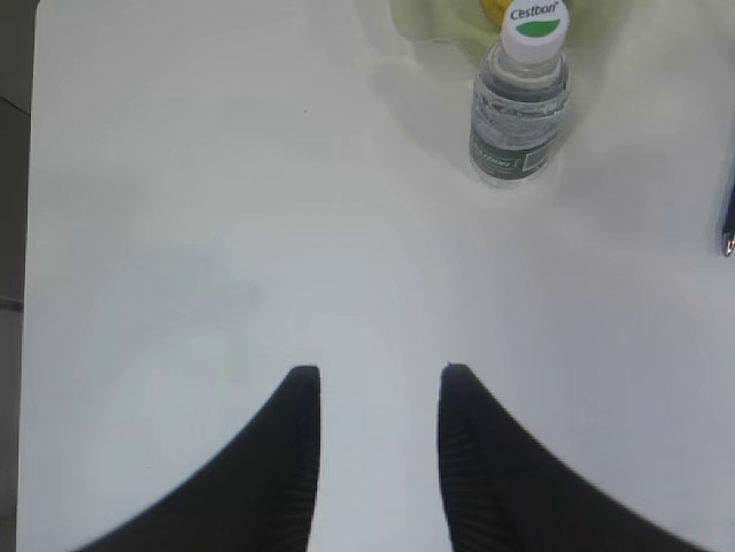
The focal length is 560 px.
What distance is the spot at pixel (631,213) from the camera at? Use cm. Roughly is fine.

Approx. 42 centimetres

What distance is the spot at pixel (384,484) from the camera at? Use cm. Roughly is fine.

Approx. 41 centimetres

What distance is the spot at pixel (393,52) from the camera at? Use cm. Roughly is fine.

Approx. 49 centimetres

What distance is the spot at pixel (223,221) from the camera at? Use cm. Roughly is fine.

Approx. 48 centimetres

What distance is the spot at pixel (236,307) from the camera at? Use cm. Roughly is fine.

Approx. 46 centimetres

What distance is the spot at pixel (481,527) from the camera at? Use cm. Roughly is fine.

Approx. 8 centimetres

